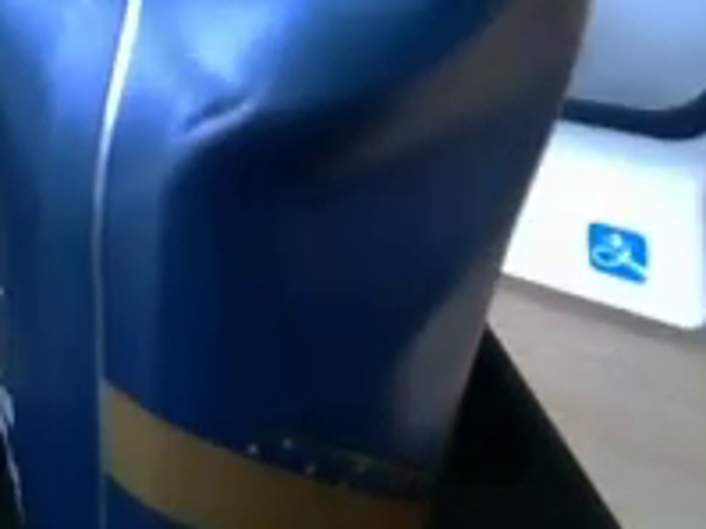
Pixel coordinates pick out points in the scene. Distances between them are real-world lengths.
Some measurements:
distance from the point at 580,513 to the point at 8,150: 0.049 metres
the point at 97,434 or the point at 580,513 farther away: the point at 580,513
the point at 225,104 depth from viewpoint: 0.048 metres
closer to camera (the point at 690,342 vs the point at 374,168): the point at 374,168
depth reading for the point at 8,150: 0.053 metres
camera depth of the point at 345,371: 0.060 metres
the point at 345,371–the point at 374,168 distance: 0.012 metres
